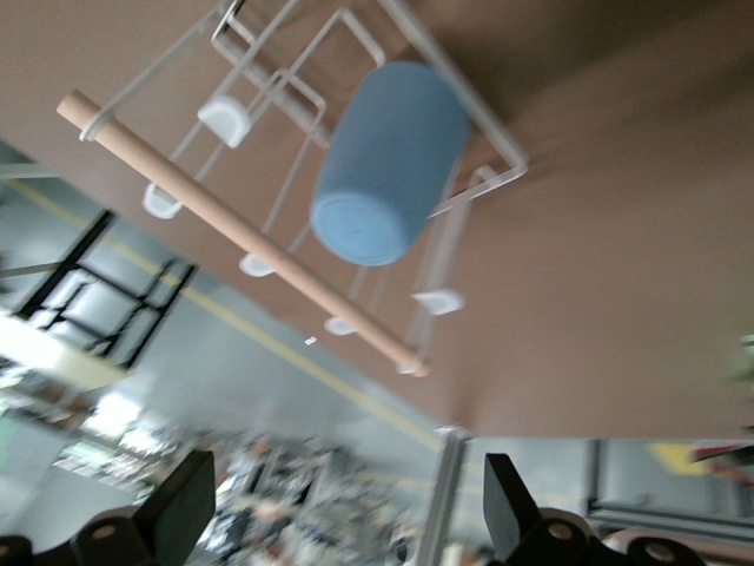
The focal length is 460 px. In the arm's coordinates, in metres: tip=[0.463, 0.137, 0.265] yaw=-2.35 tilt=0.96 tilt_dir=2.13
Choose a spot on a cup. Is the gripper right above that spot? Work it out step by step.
Cup: at (389, 162)
Spot straight below the gripper: (485, 57)
Gap right in the image ≈ -0.030 m
Gap up in the image ≈ 0.004 m
Image right, in the arm's axes = (cos(yaw), sin(yaw)) = (cos(-2.35), sin(-2.35)) = (-0.703, -0.711)
Image up, in the arm's axes = (-sin(yaw), cos(yaw)) = (0.711, -0.703)
Move = gap right × image right + gap up × image up = -0.030 × (-0.703, -0.711) + 0.004 × (0.711, -0.703) = (0.024, 0.019) m
New position = tip + move = (0.463, 0.137) + (0.024, 0.019) = (0.487, 0.156) m
Distance to move = √(0.024² + 0.019²) = 0.031 m
Lined up (within 0.02 m)? 0.031 ≥ 0.02, so no
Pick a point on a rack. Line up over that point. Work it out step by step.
Rack: at (478, 112)
Spot straight below the gripper: (485, 57)
Gap right in the image ≈ 0.003 m
Gap up in the image ≈ -0.042 m
Image right, in the arm's axes = (cos(yaw), sin(yaw)) = (cos(-2.35), sin(-2.35)) = (-0.703, -0.711)
Image up, in the arm's axes = (-sin(yaw), cos(yaw)) = (0.711, -0.703)
Move = gap right × image right + gap up × image up = 0.003 × (-0.703, -0.711) + (-0.042) × (0.711, -0.703) = (-0.032, 0.027) m
New position = tip + move = (0.463, 0.137) + (-0.032, 0.027) = (0.431, 0.164) m
Distance to move = √((-0.032)² + 0.027²) = 0.042 m
Lined up already (within 0.02 m)? 0.042 ≥ 0.02, so no
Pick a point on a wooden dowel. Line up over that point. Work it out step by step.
Wooden dowel: at (235, 230)
Spot straight below the gripper: (485, 57)
Gap right in the image ≈ -0.103 m
Gap up in the image ≈ -0.021 m
Image right, in the arm's axes = (cos(yaw), sin(yaw)) = (cos(-2.35), sin(-2.35)) = (-0.703, -0.711)
Image up, in the arm's axes = (-sin(yaw), cos(yaw)) = (0.711, -0.703)
Move = gap right × image right + gap up × image up = -0.103 × (-0.703, -0.711) + (-0.021) × (0.711, -0.703) = (0.057, 0.088) m
New position = tip + move = (0.463, 0.137) + (0.057, 0.088) = (0.520, 0.225) m
Distance to move = √(0.057² + 0.088²) = 0.105 m
Lined up already (within 0.02 m)? 0.105 ≥ 0.02, so no
